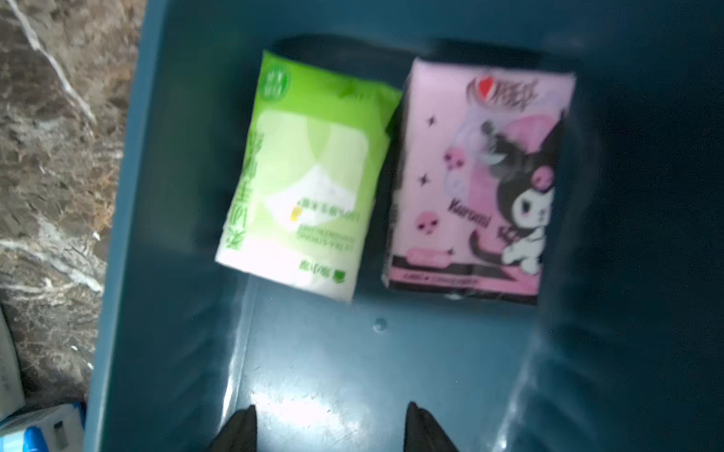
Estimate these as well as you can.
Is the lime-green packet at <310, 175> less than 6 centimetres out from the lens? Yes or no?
no

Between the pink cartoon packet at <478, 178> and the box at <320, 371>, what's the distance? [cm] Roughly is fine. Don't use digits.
ten centimetres

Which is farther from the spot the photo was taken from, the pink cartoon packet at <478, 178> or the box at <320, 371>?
the box

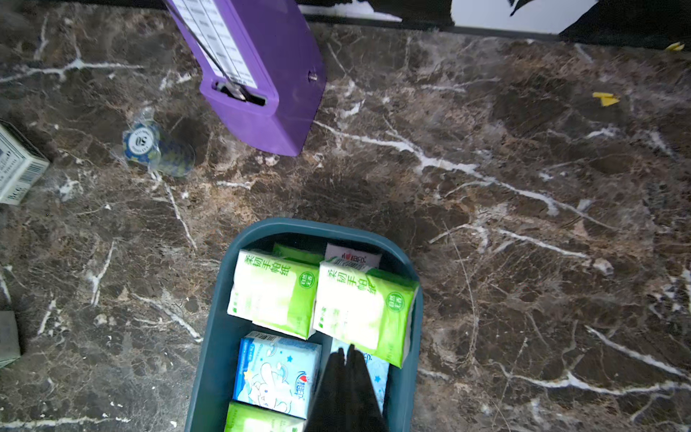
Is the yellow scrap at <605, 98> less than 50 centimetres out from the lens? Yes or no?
yes

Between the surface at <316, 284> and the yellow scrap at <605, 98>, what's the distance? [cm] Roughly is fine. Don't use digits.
thirty-four centimetres

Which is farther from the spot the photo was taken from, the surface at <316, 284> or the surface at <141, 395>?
the surface at <141, 395>

